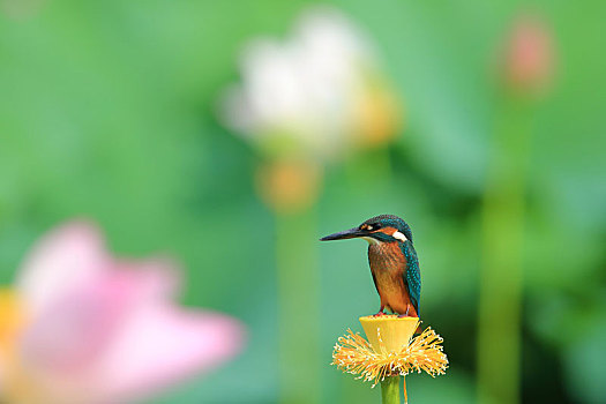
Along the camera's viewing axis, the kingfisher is 124.4 cm out.
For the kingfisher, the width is 4.9 cm.
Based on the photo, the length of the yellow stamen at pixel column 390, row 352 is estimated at 9.9 cm.
